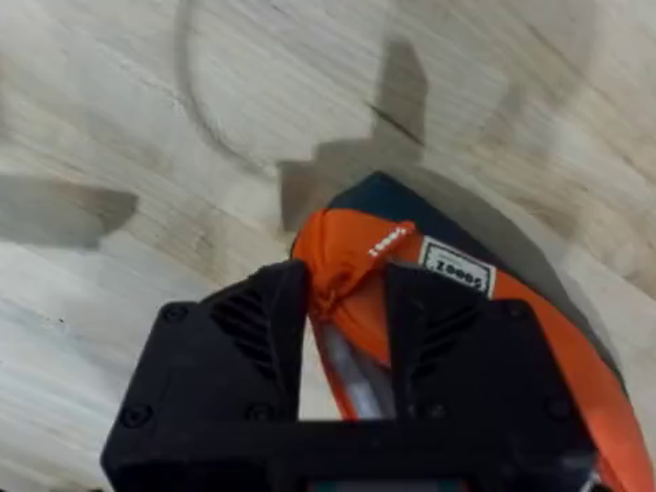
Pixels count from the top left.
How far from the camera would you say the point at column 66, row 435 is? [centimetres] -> 38.6 centimetres
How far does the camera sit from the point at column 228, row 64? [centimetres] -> 22.5 centimetres
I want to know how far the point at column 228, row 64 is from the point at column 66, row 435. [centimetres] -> 31.7 centimetres
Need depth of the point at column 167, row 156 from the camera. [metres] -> 0.252 metres
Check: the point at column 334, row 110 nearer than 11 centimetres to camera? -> Nope
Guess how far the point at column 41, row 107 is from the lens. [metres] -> 0.245 metres
